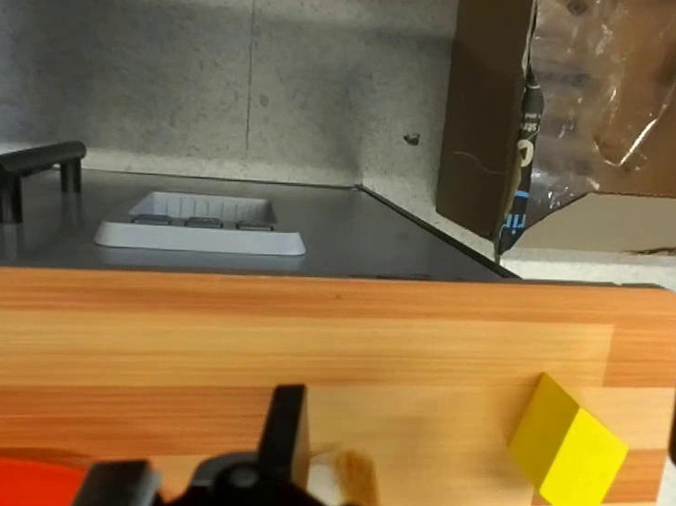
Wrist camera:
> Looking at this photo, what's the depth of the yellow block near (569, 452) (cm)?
25.0 cm
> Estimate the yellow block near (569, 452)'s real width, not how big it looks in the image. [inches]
1.4 in
